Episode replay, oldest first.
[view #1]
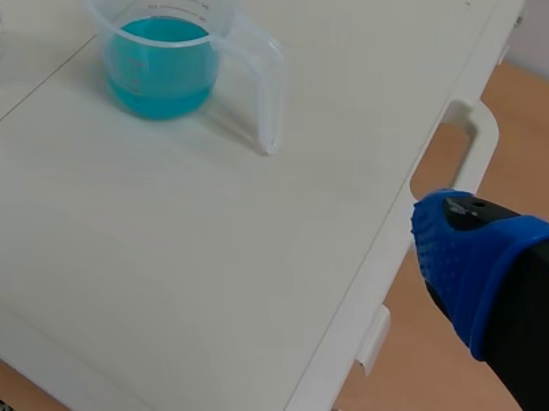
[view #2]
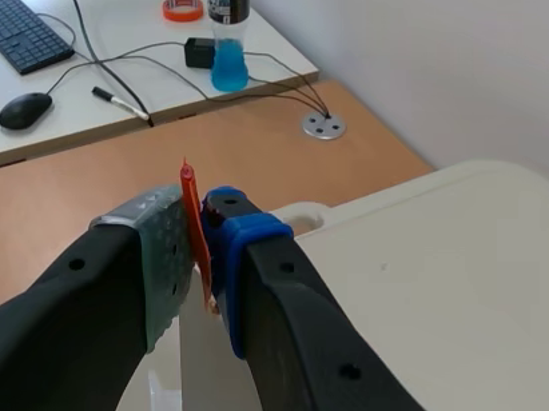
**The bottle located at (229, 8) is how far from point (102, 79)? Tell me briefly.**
It's about 28.7 centimeters.

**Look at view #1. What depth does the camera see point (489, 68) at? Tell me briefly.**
Estimated at 43.1 centimeters.

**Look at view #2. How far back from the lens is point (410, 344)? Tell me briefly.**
I'd estimate 37.3 centimeters.

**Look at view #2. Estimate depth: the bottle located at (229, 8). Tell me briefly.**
About 83.7 centimeters.

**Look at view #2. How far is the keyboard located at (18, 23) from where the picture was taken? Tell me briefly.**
Approximately 107.0 centimeters.

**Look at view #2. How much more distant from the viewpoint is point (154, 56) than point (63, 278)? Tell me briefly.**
My estimate is 93.5 centimeters.

